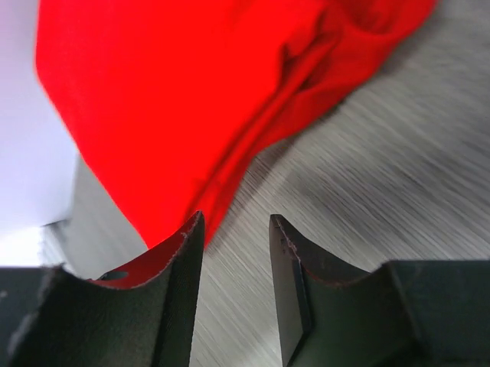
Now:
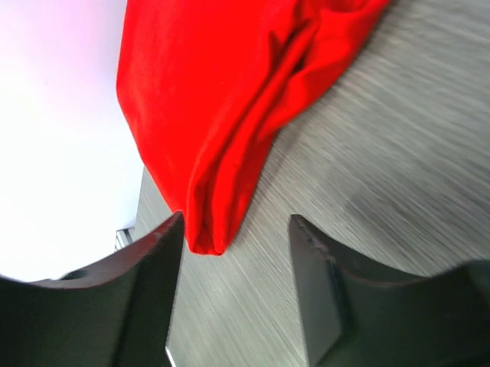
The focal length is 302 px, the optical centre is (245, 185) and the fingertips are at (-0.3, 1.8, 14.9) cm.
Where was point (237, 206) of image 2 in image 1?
[214, 218]
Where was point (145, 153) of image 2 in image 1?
[88, 152]
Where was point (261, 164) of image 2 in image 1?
[241, 175]
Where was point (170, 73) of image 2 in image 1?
[121, 67]
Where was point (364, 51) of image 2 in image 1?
[376, 72]
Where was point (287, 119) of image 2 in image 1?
[285, 136]
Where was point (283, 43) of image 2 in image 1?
[294, 57]
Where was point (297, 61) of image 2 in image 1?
[306, 78]
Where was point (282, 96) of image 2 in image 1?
[283, 112]
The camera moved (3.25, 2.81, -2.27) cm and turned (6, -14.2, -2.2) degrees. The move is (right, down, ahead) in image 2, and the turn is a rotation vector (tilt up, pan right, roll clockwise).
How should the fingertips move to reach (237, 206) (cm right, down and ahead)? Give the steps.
Same point in image 1: (214, 218)
Lens distortion: small
Without the rotation = (214, 218) rotated by (-6, 14.2, 2.2) degrees = (288, 251)
Disparity in x = 288 − 237 = 51 px
Pixels from centre = 288 − 245 = 43 px
Depth = (focal length × move right − pixels from centre × move ahead) ÷ disparity = (302 × 3.25 − 43 × (-2.27)) ÷ 51 = (981.5 − (-97.61)) ÷ 51 = 1079.11 ÷ 51 = 21.2 cm
Right of the camera = (x − centre x) × depth ÷ focal length = (237 − 245) × 21.2 ÷ 302 = -0.6 cm
Down from the camera = (y − centre y) × depth ÷ focal length = (206 − 185) × 21.2 ÷ 302 = 1.5 cm
Offset = (right, down, depth) − fingertips = (-0.6, 1.5, 21.2) − (-0.3, 1.8, 14.9) = (-0.3, -0.3, 6.3) cm
If I closed now, would that point be between the fingertips? no
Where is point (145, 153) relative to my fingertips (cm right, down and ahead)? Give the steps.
Same point in image 1: (88, 152)
Lens distortion: small
Without the rotation = (88, 152) rotated by (-6, 14.2, 2.2) degrees = (175, 181)
Disparity in x = 175 − 145 = 30 px
Pixels from centre = 175 − 245 = -70 px
Depth = (focal length × move right − pixels from centre × move ahead) ÷ disparity = (302 × 3.25 − (-70) × (-2.27)) ÷ 30 = (981.5 − 158.9) ÷ 30 = 822.6 ÷ 30 = 27.4 cm
Right of the camera = (x − centre x) × depth ÷ focal length = (145 − 245) × 27.4 ÷ 302 = -9.1 cm
Down from the camera = (y − centre y) × depth ÷ focal length = (153 − 185) × 27.4 ÷ 302 = -2.9 cm
Offset = (right, down, depth) − fingertips = (-9.1, -2.9, 27.4) − (-0.3, 1.8, 14.9) = (-8.8, -4.7, 12.5) cm
If I closed now, would that point be between the fingertips? no
